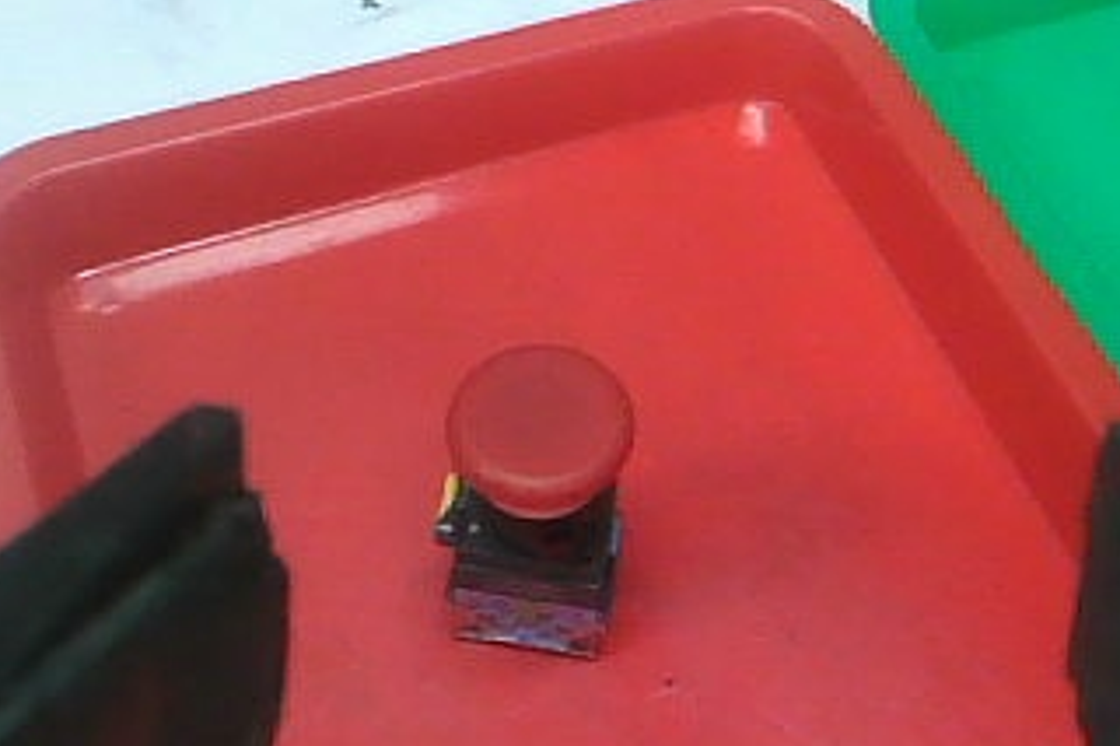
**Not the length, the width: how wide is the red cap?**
Approximately 0.037 m.

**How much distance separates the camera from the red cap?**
Approximately 0.348 m.

